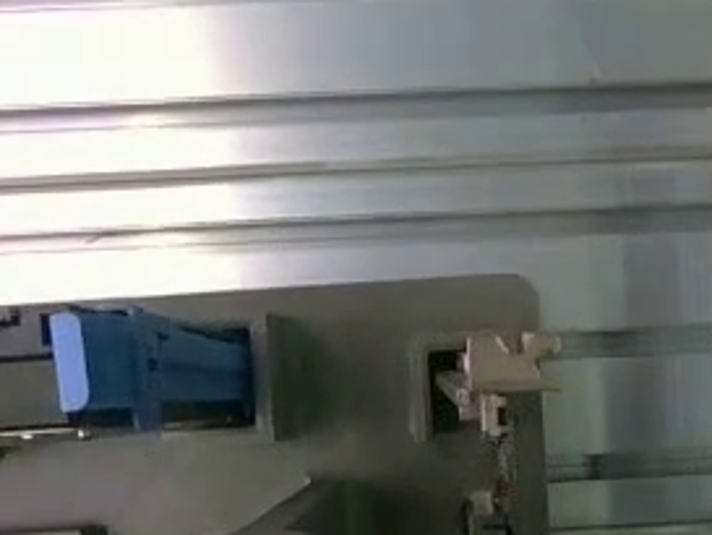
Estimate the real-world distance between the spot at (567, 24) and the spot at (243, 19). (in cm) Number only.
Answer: 10.4
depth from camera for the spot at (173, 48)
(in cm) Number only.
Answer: 35.2
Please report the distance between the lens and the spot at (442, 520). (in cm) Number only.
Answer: 32.0
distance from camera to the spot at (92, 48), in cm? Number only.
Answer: 35.4
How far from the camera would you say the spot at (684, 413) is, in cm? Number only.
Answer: 32.1
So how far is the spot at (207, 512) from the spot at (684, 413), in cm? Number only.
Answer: 15.6
